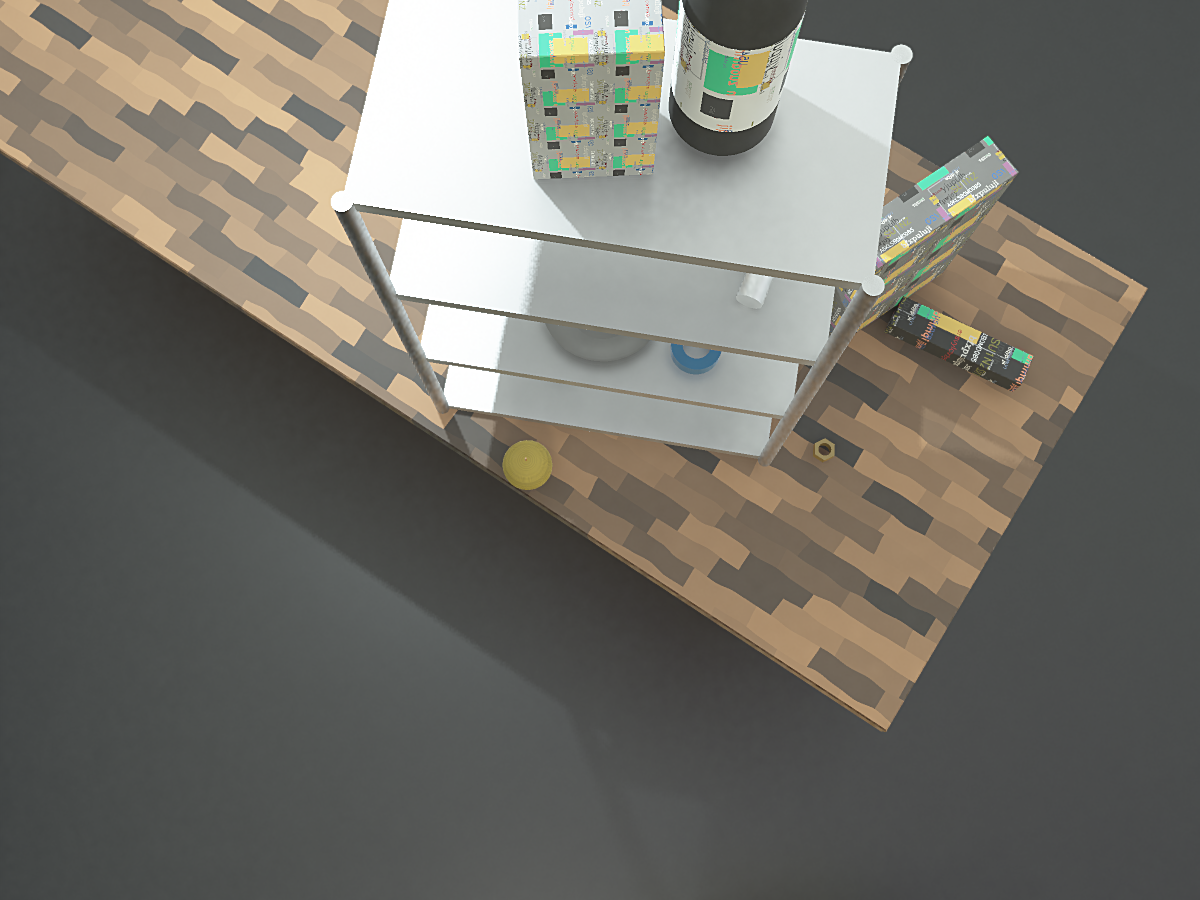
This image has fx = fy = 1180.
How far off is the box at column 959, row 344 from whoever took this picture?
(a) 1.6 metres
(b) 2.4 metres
(a) 1.6 metres
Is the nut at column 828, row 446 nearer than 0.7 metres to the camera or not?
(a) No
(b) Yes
(a) No
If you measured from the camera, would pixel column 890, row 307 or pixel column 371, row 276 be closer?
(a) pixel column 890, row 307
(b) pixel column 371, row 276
(b) pixel column 371, row 276
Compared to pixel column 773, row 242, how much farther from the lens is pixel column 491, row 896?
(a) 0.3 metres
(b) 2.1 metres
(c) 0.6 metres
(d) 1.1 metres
(d) 1.1 metres
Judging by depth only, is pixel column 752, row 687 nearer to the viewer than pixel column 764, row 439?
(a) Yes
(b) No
(b) No
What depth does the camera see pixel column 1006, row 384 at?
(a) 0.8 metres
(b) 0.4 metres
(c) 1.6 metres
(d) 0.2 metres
(c) 1.6 metres
